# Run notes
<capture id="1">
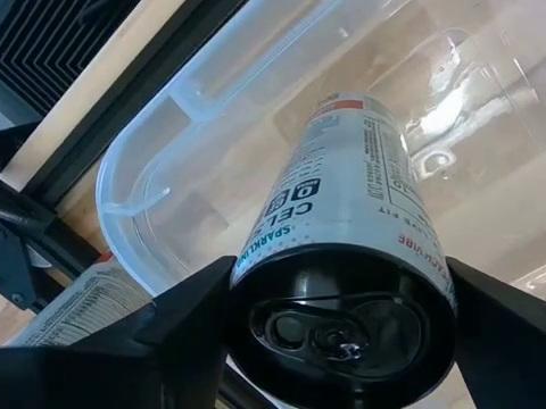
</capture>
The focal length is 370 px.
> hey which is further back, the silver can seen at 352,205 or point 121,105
point 121,105
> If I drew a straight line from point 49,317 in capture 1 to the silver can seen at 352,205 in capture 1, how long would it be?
about 7.3in
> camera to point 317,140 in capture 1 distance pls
about 5.2in
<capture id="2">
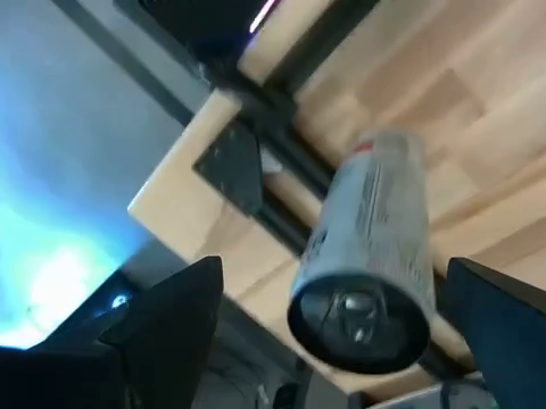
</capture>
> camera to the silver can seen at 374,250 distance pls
about 5.3in
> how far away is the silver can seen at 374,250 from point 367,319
about 1.0in
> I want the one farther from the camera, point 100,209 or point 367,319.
point 100,209
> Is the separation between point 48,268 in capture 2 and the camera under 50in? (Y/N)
N
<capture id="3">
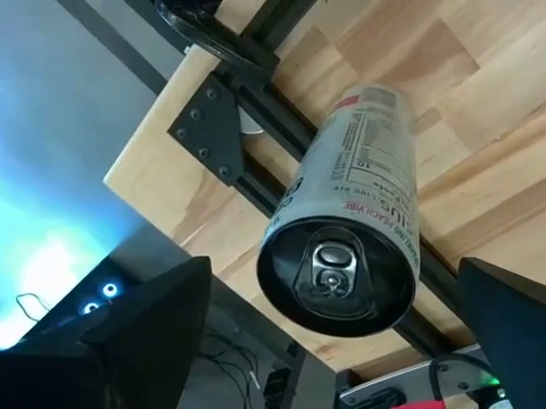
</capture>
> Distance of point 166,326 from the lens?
about 3.1in
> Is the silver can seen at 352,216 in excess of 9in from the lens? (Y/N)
N
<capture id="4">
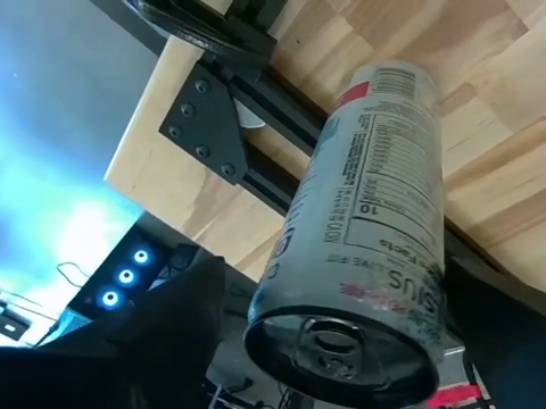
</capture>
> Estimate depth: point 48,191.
about 79.7in
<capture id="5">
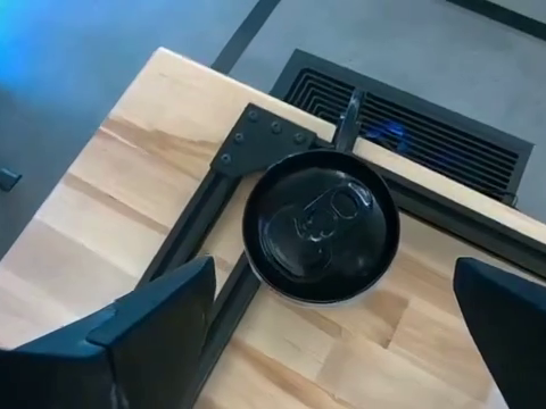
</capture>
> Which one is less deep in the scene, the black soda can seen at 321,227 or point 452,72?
the black soda can seen at 321,227
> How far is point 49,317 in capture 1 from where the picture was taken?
about 7.9in
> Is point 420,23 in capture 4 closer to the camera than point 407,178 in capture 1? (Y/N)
N
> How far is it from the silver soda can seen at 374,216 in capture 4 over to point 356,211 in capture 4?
about 0.2in
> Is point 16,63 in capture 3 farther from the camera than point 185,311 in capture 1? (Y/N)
Y
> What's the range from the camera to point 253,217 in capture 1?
about 10.7in
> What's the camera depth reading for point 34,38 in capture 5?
about 61.1in
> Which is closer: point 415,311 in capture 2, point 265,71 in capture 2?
point 415,311 in capture 2
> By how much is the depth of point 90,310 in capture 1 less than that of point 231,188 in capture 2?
3.2in
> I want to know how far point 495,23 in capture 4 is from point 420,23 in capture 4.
about 1.4in
